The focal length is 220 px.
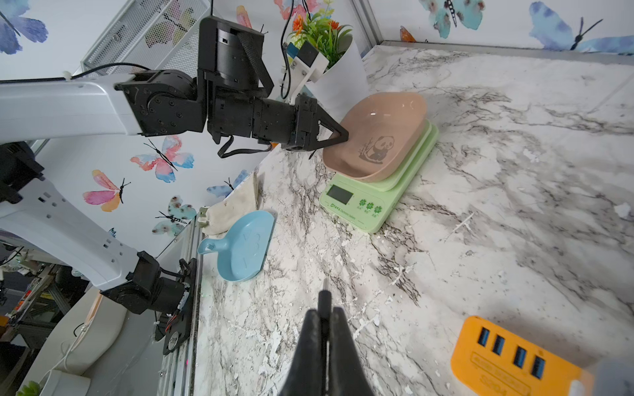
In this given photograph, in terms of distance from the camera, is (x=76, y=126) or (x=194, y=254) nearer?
(x=76, y=126)

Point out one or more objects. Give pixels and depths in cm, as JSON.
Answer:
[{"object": "tan-pink panda-printed bowl", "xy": [381, 134], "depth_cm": 35.2}]

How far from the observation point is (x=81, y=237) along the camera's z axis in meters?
0.351

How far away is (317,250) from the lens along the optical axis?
14.10 inches

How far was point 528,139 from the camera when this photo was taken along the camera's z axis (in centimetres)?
25.6

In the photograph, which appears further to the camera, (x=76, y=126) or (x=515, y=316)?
(x=76, y=126)

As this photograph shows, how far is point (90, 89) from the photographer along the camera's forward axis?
23.1 cm

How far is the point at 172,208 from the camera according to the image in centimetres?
71.5

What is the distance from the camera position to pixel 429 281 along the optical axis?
24.2cm

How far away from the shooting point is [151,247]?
2.460 feet

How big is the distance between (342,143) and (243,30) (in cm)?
20.4

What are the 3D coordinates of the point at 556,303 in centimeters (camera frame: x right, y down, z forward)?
(19.5, 8.2, 18.1)

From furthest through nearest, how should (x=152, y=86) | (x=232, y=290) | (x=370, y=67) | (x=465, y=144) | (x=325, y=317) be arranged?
1. (x=370, y=67)
2. (x=232, y=290)
3. (x=465, y=144)
4. (x=152, y=86)
5. (x=325, y=317)

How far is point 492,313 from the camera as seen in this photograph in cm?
20.0

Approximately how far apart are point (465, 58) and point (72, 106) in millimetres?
553

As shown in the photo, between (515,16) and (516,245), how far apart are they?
33.2cm

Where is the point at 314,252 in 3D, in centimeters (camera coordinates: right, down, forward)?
(-0.6, 8.5, 35.9)

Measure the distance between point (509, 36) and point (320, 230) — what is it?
42.4 cm
